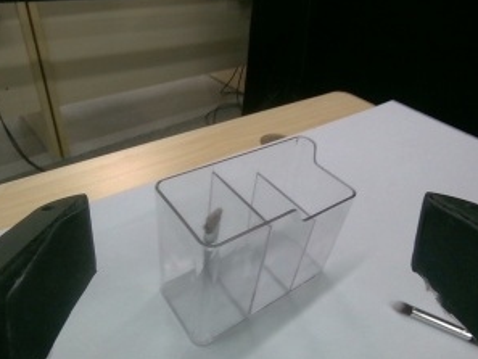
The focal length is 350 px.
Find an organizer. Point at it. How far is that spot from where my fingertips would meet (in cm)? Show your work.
Where the fingertips would meet: pixel (247, 208), depth ≈ 11.4 cm
Organizer: pixel (253, 210), depth ≈ 20.6 cm
Forward = object depth - fingertip depth = 20.6 - 11.4 = 9.2 cm
Right of the fingertips ≈ 1.1 cm
Down from the fingertips ≈ 0.7 cm
Total distance = √(forward² + right² + down²) = √(9.2² + 1.1² + 0.7²) = 9.3 cm
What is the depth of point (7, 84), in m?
1.210
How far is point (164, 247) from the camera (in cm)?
22.4
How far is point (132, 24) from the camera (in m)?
1.404
